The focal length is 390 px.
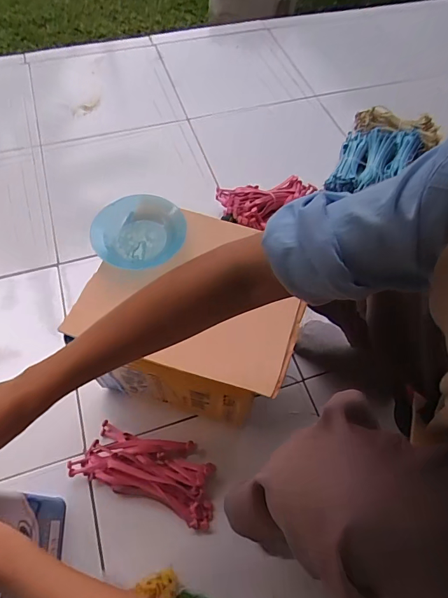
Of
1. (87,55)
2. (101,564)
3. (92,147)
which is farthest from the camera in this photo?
(87,55)

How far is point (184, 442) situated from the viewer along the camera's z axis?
25.40 inches

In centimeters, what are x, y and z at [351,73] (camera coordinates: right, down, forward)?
(48.0, -84.7, 146.2)

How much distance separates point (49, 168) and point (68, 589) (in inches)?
41.64

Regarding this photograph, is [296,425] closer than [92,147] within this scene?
Yes

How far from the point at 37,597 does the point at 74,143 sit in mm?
992

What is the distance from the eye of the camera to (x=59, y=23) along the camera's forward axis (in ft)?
5.387

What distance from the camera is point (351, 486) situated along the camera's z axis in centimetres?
26.5

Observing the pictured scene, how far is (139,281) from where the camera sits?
552 mm

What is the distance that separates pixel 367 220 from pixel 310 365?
0.499 meters

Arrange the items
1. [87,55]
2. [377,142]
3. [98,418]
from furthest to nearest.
1. [87,55]
2. [377,142]
3. [98,418]

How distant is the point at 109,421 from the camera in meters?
0.662

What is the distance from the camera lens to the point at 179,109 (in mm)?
1350

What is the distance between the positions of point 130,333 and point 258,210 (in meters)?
0.515

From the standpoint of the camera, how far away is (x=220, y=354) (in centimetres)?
46.9

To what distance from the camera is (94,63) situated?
1.129 m

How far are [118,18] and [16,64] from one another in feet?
2.836

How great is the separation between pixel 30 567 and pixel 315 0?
248.0 centimetres

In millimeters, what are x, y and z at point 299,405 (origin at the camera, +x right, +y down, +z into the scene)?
(133, 188, 678)

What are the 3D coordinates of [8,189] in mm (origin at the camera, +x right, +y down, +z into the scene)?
(-620, -314, 1134)

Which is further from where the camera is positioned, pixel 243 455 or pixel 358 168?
pixel 358 168

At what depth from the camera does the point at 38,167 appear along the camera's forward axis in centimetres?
108.4
